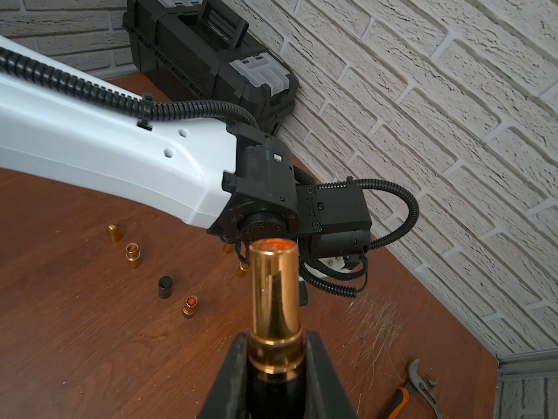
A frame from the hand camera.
Tell me how far into the scene point (357, 194) sits, measured from the camera. Reply in plain English. Answer: The camera is separated from point (357, 194) by 232 mm.
Camera distance of point (18, 223)? Reply in plain English. Answer: Seen from the camera, point (18, 223) lies at a depth of 403 mm.
How big is the depth gap between point (6, 396) and point (239, 175)? Reply in plain English. Answer: Taking point (239, 175) as the reference, point (6, 396) is farther away by 129 mm.
What's the depth to point (89, 47)? Reply in plain English. Answer: Point (89, 47) is at a depth of 617 mm.
Can you estimate how far point (264, 365) is from point (357, 194)? Reply in plain English. Answer: Measured in 3D, the distance from point (357, 194) to point (264, 365) is 182 mm.
Is the camera more than 36 mm away from point (264, 365)? Answer: Yes.
How far away from the viewer does point (42, 408) sit? Reply in plain English. Answer: The estimated depth of point (42, 408) from the camera is 317 mm.
